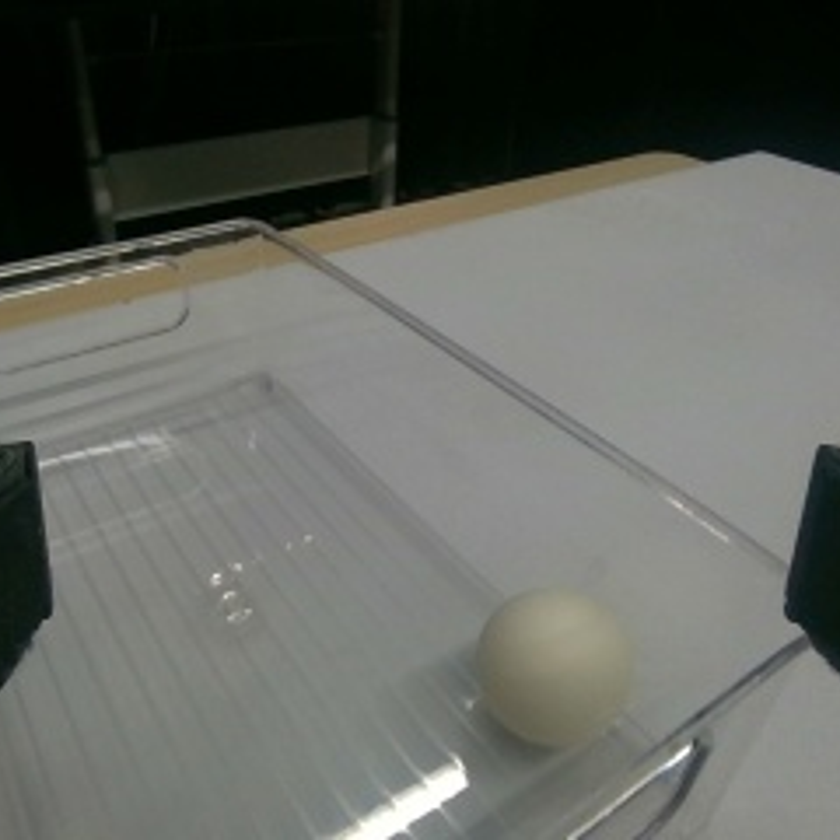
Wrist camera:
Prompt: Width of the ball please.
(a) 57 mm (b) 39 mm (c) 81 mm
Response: (b)

